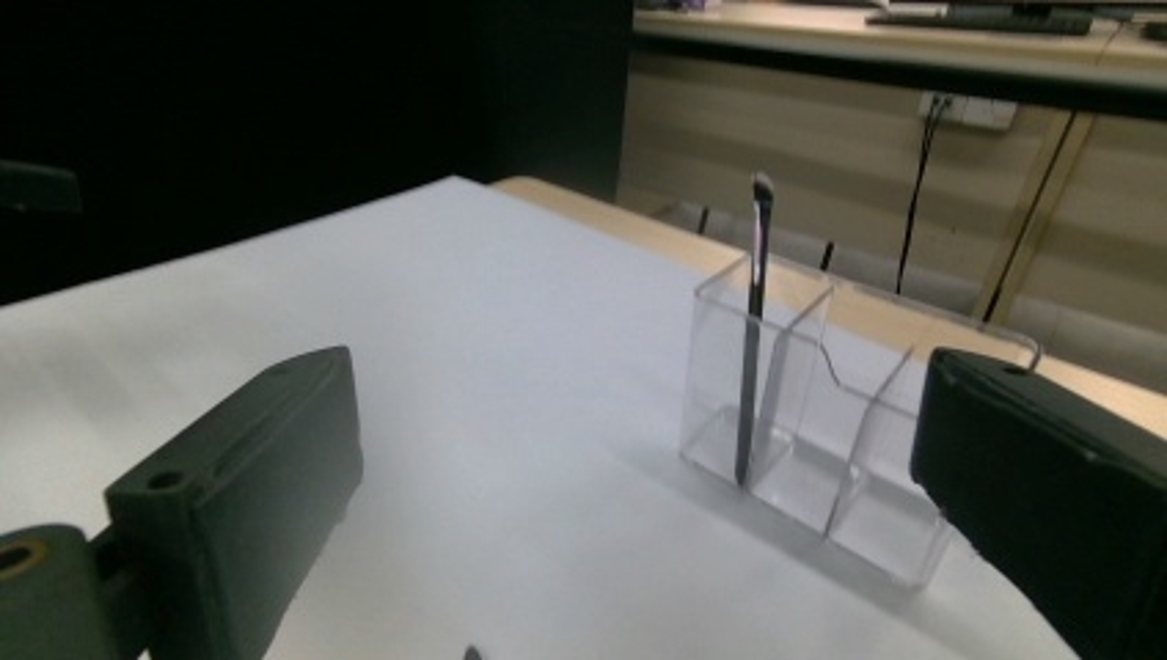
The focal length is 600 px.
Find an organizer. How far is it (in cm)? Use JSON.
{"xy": [849, 336], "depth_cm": 28.1}
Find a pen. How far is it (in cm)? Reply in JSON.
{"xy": [763, 188], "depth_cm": 29.4}
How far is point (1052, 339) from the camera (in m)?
1.489
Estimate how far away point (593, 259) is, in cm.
51.5
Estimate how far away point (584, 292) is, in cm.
46.7
